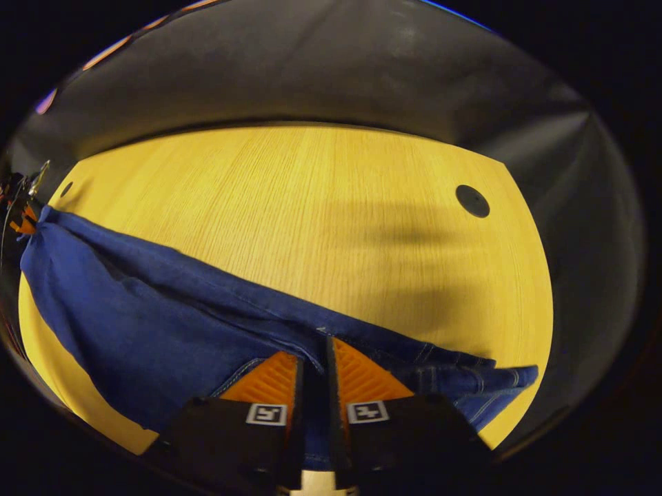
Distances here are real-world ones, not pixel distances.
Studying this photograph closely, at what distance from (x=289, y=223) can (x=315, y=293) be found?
79mm

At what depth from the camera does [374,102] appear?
23.4 cm

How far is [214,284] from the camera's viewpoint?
15.9 cm

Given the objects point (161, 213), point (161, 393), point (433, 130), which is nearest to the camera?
point (161, 393)

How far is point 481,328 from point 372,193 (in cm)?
20.0

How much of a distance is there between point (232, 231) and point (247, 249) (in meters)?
0.027

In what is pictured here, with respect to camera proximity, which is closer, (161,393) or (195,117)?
(161,393)

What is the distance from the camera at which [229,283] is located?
0.533 feet

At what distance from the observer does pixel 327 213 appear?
21.4cm

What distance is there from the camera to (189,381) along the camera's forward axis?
115 millimetres

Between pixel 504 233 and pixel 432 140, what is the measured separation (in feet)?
0.667

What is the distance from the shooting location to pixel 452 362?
0.142m

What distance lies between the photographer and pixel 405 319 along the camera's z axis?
173 mm

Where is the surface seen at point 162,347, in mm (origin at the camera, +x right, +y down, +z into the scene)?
(-136, 92, 123)

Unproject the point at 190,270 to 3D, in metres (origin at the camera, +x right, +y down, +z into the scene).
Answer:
(-0.120, 0.021, 0.161)

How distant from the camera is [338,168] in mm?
243

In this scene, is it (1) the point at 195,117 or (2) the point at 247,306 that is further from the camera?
(1) the point at 195,117

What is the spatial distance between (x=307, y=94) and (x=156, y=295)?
1.032ft

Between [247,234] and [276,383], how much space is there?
0.151 metres

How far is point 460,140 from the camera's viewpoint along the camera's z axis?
0.287 meters

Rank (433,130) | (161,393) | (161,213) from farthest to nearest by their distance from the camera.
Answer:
1. (433,130)
2. (161,213)
3. (161,393)

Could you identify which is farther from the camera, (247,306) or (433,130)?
(433,130)

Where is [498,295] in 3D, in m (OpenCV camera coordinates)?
(0.186, 0.056, 0.186)
